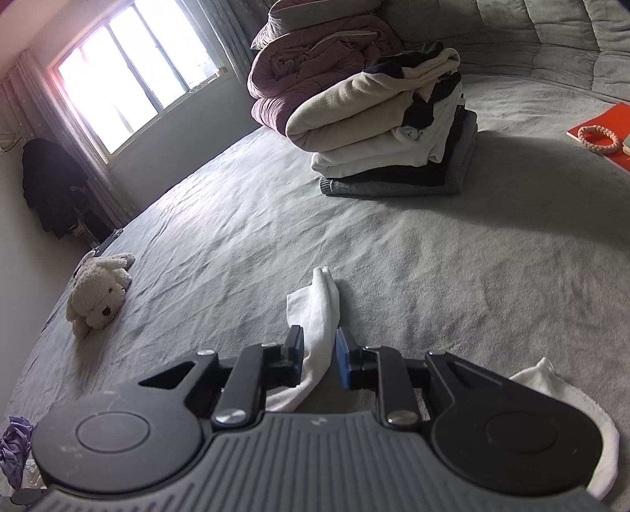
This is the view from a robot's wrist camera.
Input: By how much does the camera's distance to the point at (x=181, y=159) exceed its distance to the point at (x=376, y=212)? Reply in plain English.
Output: Close to 76.5 inches.
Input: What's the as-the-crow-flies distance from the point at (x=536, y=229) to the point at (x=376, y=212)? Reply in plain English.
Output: Just about 7.1 inches.
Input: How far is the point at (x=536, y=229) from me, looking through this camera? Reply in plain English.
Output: The depth is 7.6 inches.
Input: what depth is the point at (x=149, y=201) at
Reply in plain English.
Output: It's about 92.9 inches away.
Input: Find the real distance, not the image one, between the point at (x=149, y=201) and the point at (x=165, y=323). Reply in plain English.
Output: ~97.4 inches
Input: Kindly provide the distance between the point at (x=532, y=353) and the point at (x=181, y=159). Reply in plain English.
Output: Straight line: 105.7 inches.
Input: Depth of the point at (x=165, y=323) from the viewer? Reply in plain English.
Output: Estimated at 14.8 inches.
